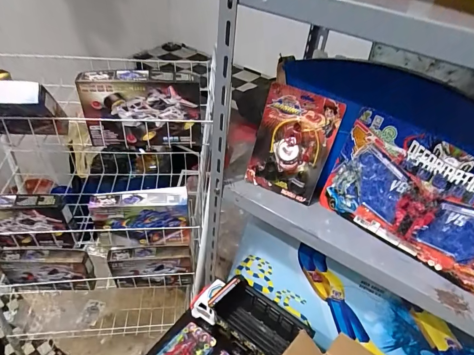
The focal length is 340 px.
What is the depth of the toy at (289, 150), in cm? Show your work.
Endpoints: (309, 91), (275, 192)
Actual size ≈ 21.5 cm
Apparent size = √((309 − 275)² + (192 − 91)²) = 107 px
Distance = focal length × actual size / apparent size = 340 × 21.5 / 107 = 68.3 cm
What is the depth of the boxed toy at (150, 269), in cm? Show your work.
Endpoints: (108, 267), (192, 265)
Actual size ≈ 25.4 cm
Apparent size = √((192 − 108)² + (267 − 265)²) = 84 px
Distance = focal length × actual size / apparent size = 340 × 25.4 / 84 = 102.8 cm
